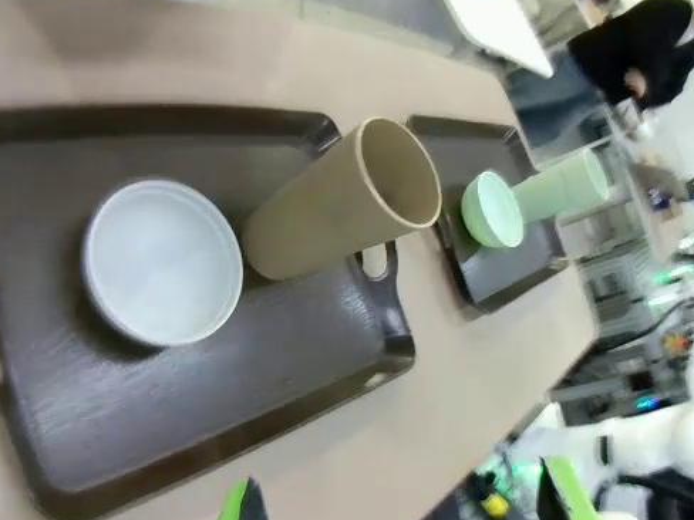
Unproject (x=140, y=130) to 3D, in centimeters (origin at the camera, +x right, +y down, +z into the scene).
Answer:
(-18.2, -11.6, 42.2)

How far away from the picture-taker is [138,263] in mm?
368

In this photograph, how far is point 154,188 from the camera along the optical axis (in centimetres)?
39.0

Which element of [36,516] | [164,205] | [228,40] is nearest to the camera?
[36,516]

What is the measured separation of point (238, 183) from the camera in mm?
499

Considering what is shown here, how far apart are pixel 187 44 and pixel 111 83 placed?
0.12m

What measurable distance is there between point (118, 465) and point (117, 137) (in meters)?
0.26

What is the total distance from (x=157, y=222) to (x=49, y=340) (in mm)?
125

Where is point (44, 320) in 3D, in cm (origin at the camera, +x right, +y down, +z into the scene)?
(-21.2, 3.9, 31.7)

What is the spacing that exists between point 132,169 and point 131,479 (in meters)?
0.25

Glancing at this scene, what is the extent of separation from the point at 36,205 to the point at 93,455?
18.4 centimetres

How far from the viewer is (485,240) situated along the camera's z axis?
2.330 ft

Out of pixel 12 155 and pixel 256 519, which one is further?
pixel 12 155

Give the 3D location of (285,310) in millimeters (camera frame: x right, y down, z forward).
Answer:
(-60, 49, 498)

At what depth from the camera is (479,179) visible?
2.314 feet

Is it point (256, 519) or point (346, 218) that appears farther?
point (346, 218)

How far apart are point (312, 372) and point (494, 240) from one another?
1.129 feet

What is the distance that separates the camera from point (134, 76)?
0.43m

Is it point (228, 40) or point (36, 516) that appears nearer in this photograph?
point (36, 516)

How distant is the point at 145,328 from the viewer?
0.35m

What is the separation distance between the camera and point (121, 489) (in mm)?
313

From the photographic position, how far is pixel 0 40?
33.2cm

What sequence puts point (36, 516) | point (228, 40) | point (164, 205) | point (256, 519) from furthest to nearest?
point (228, 40) → point (164, 205) → point (36, 516) → point (256, 519)
